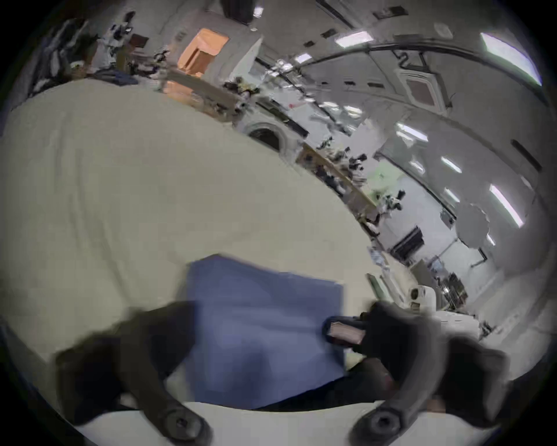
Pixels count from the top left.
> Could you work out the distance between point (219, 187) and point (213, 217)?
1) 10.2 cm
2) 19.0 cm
1)
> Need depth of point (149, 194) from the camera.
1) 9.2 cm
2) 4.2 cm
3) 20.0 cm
3)
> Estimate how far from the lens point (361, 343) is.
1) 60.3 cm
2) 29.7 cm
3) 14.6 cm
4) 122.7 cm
3)
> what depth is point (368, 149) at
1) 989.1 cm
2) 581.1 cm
2)
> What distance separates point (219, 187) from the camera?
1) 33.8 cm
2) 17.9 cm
1)
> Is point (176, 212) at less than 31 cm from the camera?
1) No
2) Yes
2)
